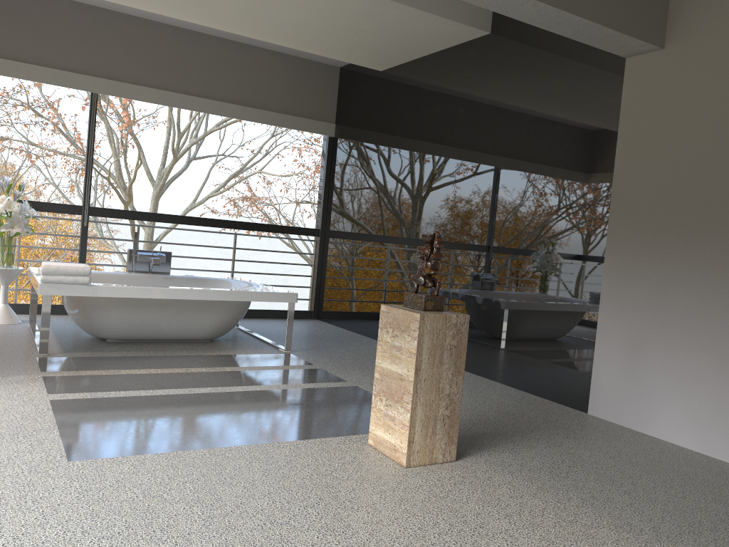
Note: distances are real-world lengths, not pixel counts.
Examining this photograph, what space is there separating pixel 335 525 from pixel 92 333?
3.47m

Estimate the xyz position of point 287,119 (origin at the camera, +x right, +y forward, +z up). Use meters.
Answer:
(-0.87, 7.15, 1.67)

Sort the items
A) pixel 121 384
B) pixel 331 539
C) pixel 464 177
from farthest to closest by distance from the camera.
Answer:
pixel 464 177 > pixel 121 384 > pixel 331 539

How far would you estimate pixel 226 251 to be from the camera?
8575 millimetres

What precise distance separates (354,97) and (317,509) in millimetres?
5528

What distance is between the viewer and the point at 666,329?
3699 millimetres

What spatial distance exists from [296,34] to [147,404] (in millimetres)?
3656

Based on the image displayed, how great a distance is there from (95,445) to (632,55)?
3.76 meters

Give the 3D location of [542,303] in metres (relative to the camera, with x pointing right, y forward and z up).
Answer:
(1.28, 4.54, -0.26)

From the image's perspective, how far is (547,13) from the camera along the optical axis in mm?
3430

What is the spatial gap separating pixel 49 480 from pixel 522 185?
3.67m

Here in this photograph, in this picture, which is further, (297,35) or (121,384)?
(297,35)

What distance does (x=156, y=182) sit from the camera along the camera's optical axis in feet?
62.1

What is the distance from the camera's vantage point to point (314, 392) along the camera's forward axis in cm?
403

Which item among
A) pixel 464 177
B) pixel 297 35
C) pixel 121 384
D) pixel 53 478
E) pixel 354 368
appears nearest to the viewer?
pixel 53 478

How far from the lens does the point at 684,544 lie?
7.57ft

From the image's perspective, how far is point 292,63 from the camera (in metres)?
7.13

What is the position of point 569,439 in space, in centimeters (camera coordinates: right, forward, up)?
(114, 352, -96)

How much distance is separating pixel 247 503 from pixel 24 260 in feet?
26.0

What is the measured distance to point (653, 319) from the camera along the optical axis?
377 cm

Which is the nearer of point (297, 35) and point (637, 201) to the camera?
point (637, 201)

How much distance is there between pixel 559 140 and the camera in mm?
4478

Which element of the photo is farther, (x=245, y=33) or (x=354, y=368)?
(x=245, y=33)
